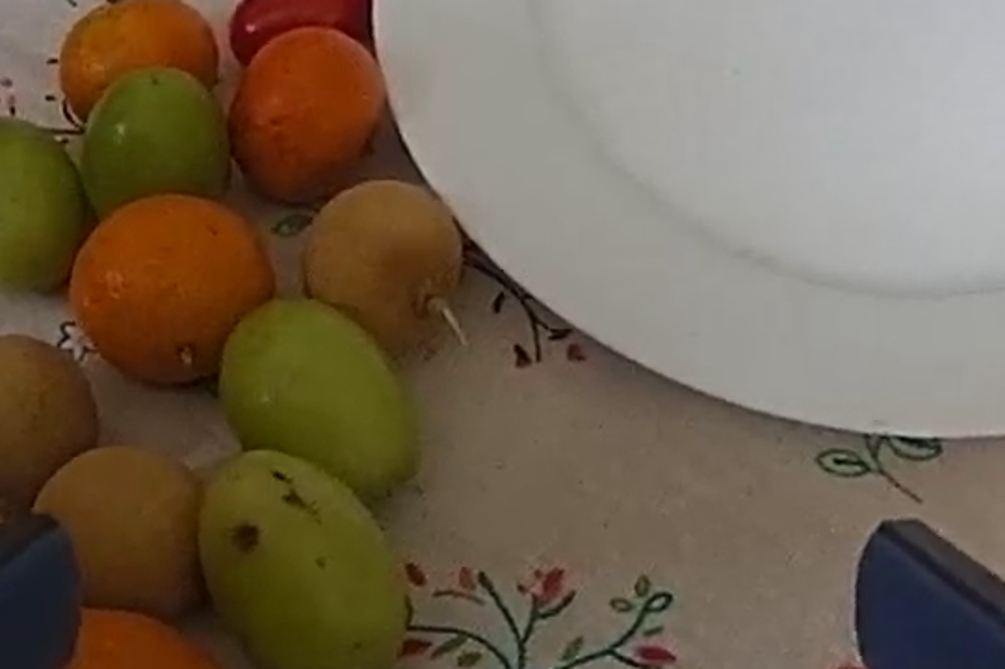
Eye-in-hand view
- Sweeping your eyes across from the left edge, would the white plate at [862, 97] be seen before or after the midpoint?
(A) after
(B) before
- (A)
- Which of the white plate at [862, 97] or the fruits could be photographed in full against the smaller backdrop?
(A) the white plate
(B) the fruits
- (B)
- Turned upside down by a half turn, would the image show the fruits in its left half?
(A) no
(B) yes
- (A)
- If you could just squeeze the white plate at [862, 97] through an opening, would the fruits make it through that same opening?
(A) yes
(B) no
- (A)
